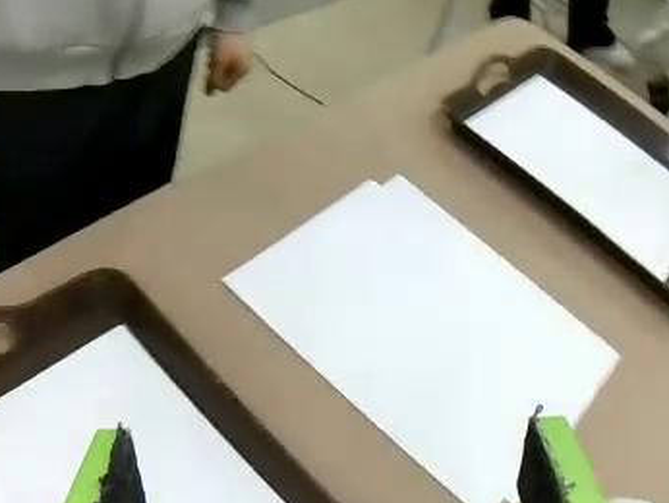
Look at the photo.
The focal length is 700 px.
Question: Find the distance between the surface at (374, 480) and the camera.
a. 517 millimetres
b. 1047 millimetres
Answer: a

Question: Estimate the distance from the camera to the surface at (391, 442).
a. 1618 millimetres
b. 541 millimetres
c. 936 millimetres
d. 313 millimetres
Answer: b

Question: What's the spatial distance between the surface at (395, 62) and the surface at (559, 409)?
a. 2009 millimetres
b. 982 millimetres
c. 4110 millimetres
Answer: a

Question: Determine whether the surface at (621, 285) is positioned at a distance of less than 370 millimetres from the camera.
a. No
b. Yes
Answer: a

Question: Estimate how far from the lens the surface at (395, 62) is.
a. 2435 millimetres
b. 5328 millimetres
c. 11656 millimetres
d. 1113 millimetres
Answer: a

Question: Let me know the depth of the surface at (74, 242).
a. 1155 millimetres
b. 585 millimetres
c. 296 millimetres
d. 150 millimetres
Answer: b

